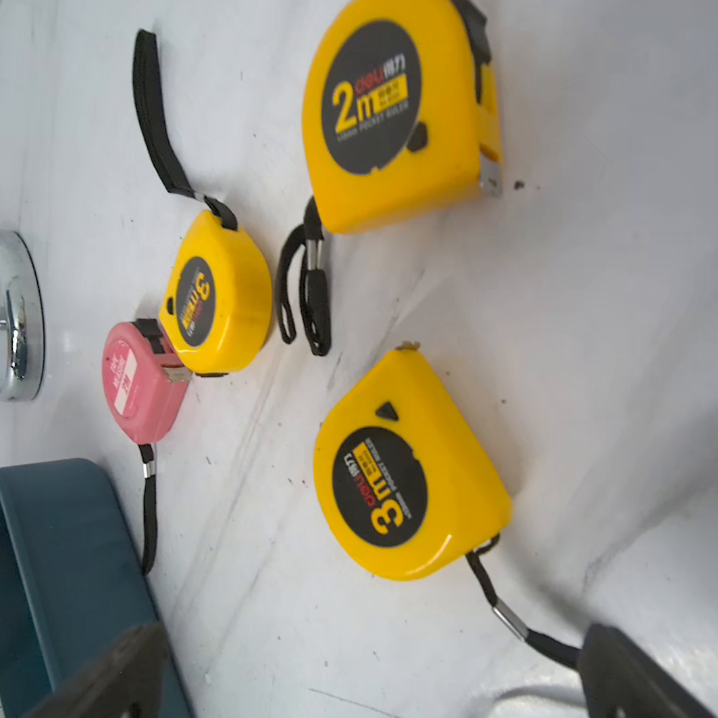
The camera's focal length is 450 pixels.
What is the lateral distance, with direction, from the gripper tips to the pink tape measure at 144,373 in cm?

12.2 to the left

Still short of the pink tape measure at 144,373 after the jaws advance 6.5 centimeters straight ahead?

Yep

